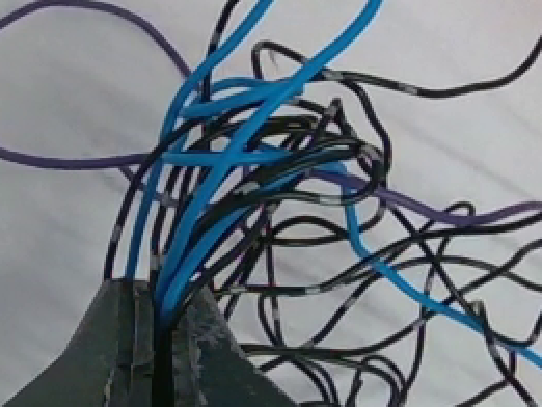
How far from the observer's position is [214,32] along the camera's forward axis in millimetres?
218

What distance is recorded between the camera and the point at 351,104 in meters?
0.232

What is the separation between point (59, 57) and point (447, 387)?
129 mm

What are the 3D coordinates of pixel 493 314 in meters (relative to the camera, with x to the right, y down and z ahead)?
(0.057, 0.029, 0.244)

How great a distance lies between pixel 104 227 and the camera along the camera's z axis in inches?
7.96

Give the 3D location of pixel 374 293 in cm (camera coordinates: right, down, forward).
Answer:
(2.5, 2.3, 23.0)

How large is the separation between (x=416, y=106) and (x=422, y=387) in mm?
73

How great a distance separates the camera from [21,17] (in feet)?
0.652

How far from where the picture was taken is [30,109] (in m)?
0.198

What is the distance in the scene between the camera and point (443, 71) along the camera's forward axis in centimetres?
24.5

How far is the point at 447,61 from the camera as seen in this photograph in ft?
0.807

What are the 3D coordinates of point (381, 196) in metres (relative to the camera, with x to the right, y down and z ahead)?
(0.026, -0.002, 0.231)

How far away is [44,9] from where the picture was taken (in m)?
0.201

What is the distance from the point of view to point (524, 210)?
0.826 ft
